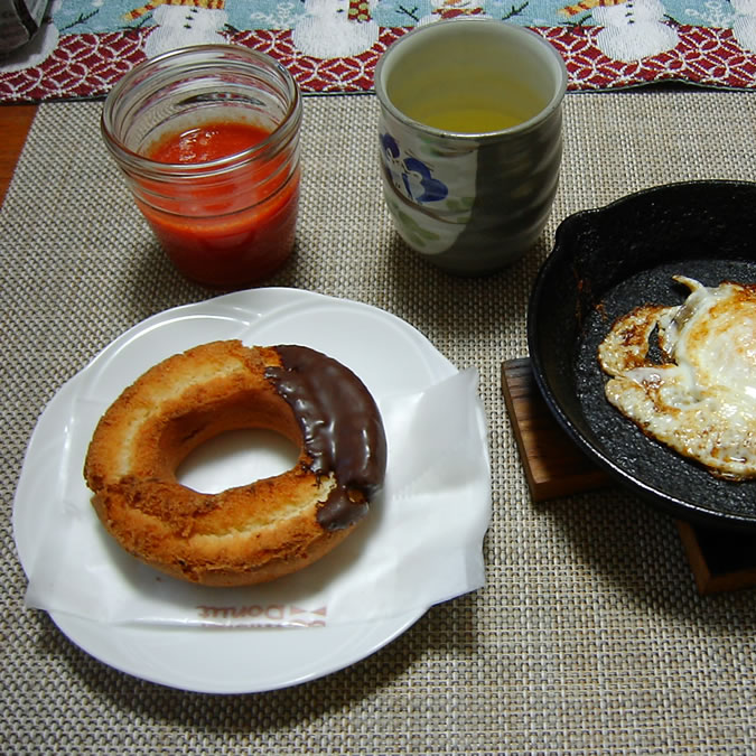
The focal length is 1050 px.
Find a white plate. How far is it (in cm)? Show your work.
Position in the image: (121, 370)
Endpoints: (148, 679), (289, 289)
Apparent size = sqrt((289 - 148)^2 + (679 - 289)^2) = 415 px
Physical size ≈ 13.2 cm
Depth = focal length * physical size / apparent size = 1050 * 13.2 / 415 = 33.4 cm
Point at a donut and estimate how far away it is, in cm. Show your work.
Position in the image: (254, 506)
Endpoints: (93, 491), (384, 432)
Apparent size = sqrt((384 - 93)^2 + (491 - 432)^2) = 297 px
Physical size ≈ 8.9 cm
Depth = focal length * physical size / apparent size = 1050 * 8.9 / 297 = 31.5 cm
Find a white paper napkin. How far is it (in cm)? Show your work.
Position in the image: (338, 584)
Endpoints: (26, 600), (490, 496)
Apparent size = sqrt((490 - 26)^2 + (600 - 496)^2) = 476 px
Physical size ≈ 14.3 cm
Depth = focal length * physical size / apparent size = 1050 * 14.3 / 476 = 31.5 cm
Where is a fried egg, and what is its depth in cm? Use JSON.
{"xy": [742, 383], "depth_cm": 35.0}
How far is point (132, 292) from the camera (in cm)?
40.3
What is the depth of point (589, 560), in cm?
34.2
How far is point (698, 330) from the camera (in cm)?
36.5
